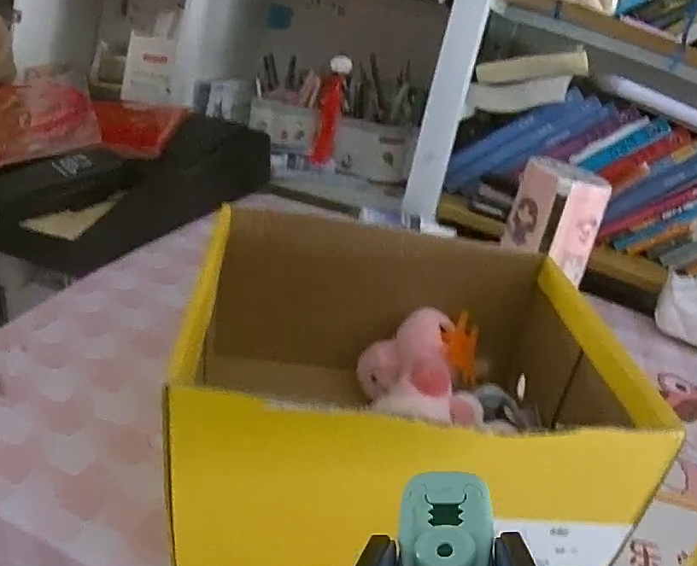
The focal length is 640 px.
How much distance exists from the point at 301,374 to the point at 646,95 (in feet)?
1.74

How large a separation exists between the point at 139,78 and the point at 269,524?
0.87m

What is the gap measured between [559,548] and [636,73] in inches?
27.55

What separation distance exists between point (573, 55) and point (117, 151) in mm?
560

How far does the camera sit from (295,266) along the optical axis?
0.44 metres

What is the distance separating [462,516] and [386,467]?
13.9 centimetres

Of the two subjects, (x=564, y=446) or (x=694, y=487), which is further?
(x=694, y=487)

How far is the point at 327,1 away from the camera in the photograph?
3.371 ft

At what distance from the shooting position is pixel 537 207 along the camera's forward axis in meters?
0.54

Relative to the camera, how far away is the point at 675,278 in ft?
2.21

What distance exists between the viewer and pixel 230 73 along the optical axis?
101.5cm

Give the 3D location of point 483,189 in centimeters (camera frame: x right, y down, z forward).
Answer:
(16.7, -12.2, 79.5)

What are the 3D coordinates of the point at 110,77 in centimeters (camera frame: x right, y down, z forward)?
(-43.3, -38.0, 105.7)

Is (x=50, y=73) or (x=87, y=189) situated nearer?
(x=87, y=189)

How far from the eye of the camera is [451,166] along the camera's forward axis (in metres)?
0.83

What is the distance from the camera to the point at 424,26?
97.7 cm

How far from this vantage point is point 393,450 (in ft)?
0.83

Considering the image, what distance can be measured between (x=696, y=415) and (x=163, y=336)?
47.2 cm

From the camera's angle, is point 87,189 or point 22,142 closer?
point 87,189

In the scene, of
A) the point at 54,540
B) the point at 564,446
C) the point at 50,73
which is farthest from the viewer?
the point at 50,73

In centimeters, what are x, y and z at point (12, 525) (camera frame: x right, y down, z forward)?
(-18.9, 12.0, 29.5)

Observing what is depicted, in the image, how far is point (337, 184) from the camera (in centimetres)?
90.8

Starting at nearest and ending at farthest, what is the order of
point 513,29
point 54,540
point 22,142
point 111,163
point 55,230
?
point 54,540
point 55,230
point 111,163
point 22,142
point 513,29
